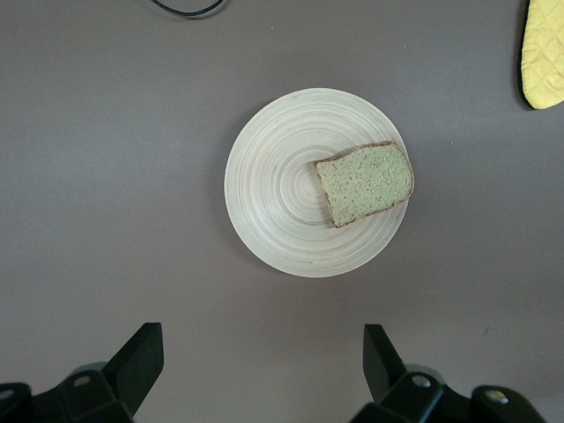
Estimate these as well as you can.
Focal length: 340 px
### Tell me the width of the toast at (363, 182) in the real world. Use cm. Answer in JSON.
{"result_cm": 14.4}

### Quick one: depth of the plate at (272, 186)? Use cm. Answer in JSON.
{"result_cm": 57.1}

